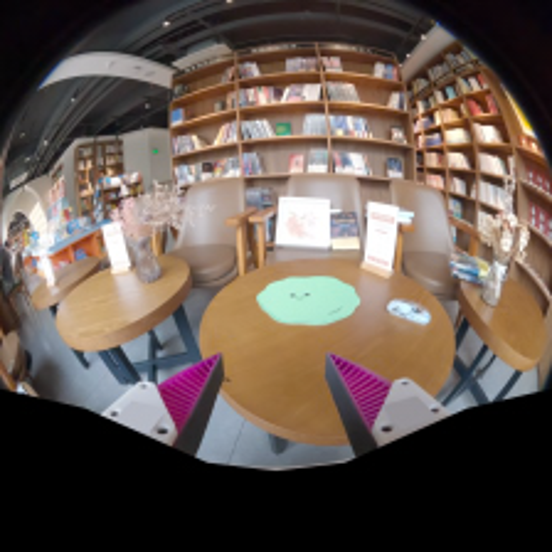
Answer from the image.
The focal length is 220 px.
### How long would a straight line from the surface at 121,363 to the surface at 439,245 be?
167.2cm.

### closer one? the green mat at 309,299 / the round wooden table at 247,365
The round wooden table.

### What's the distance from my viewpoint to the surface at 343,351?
36.3cm.

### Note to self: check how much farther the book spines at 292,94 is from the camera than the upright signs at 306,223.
35.8cm.

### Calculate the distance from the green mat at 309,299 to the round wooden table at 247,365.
24.0cm.

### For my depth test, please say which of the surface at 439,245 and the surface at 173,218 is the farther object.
The surface at 439,245.

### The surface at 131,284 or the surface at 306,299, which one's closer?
The surface at 306,299.

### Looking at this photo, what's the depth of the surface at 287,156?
210.7cm.

